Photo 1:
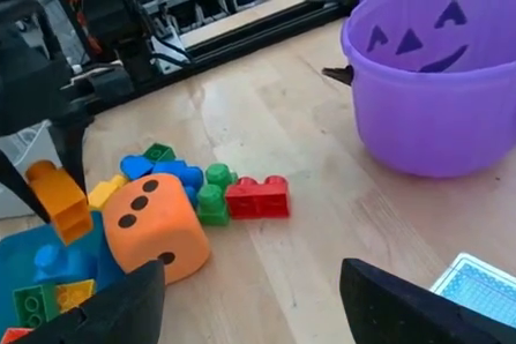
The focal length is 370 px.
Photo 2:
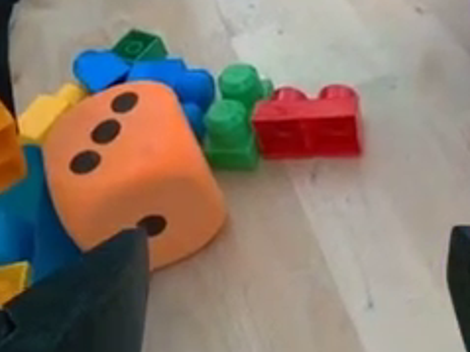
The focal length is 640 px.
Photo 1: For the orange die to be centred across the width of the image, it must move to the right.
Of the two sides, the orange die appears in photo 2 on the left.
